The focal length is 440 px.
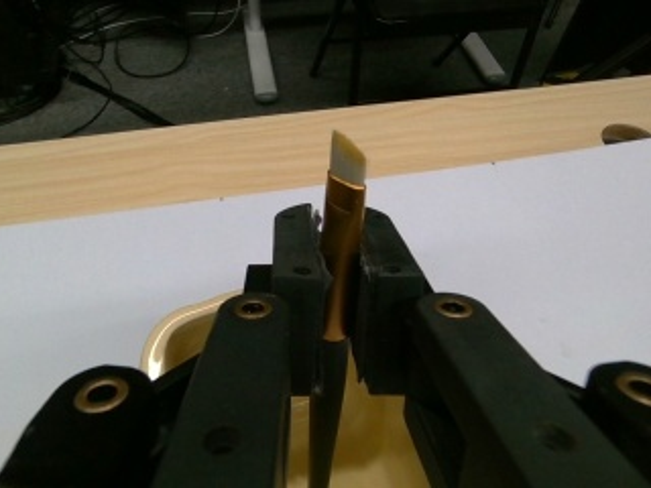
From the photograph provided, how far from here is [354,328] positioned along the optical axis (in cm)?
9.8

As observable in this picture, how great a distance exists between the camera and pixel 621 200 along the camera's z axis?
0.319 meters

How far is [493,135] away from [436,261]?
163mm

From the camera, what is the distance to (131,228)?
0.912 feet

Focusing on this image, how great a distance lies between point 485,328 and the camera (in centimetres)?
7.1

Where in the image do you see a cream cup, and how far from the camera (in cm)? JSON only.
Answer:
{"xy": [171, 342], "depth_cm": 12.5}

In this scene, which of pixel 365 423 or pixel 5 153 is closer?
pixel 365 423

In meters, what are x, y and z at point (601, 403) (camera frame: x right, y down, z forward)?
(0.037, 0.022, 0.062)

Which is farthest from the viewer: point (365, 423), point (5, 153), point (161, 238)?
point (5, 153)

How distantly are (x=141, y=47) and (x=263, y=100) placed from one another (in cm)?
53.1

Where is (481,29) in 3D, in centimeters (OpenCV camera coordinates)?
(33.8, -46.9, 98.0)

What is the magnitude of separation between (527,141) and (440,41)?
54.00 inches

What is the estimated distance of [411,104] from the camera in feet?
1.309

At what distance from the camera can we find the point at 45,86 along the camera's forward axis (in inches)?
50.15

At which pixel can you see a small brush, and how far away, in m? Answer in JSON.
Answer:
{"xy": [344, 198], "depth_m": 0.092}

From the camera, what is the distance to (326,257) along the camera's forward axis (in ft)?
0.314

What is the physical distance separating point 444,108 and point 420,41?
4.378 ft

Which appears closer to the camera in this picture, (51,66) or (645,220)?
(645,220)

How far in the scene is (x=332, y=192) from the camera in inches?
3.65
